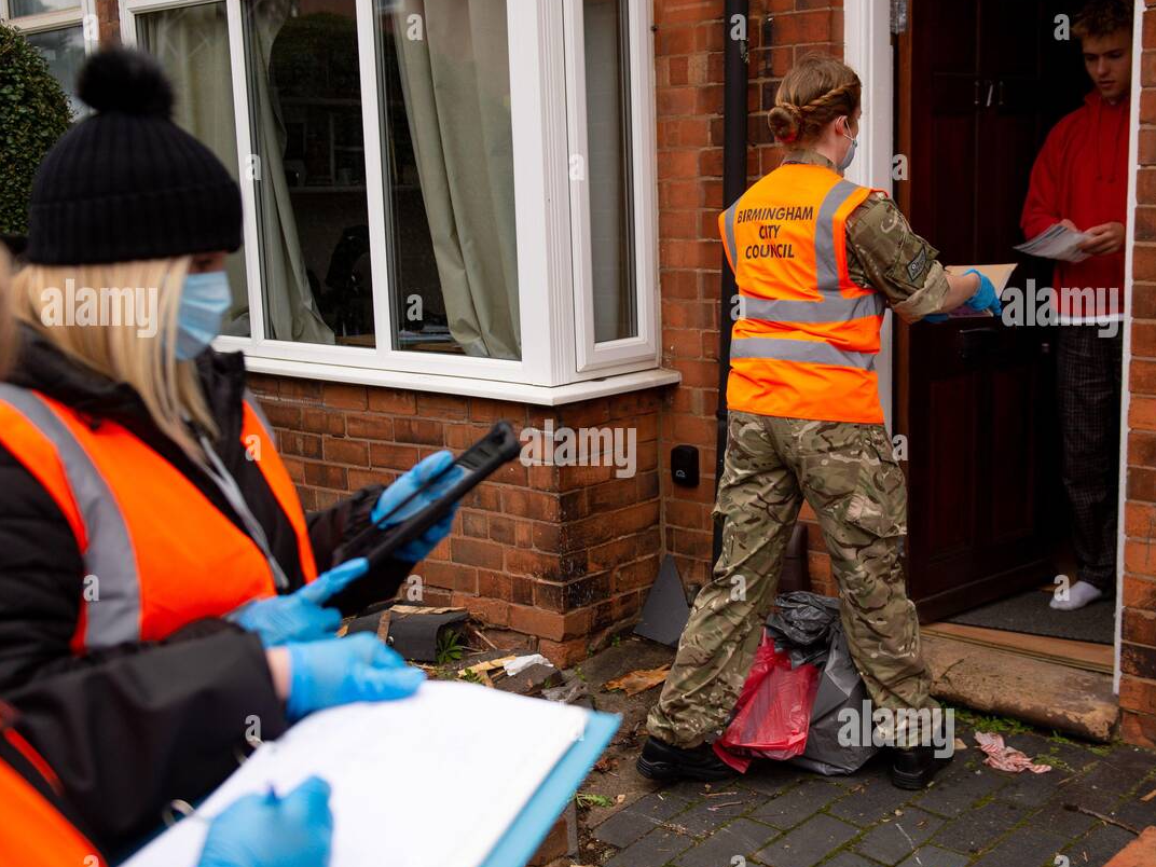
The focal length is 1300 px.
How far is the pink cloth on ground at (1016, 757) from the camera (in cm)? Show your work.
Opposite edges: (975, 732), (1043, 774)
Actual size ≈ 27.5 cm
Apparent size = √((1043 − 975)² + (774 − 732)²) = 80 px
Depth = focal length × actual size ÷ apparent size = 1300 × 27.5 ÷ 80 = 446.9 cm
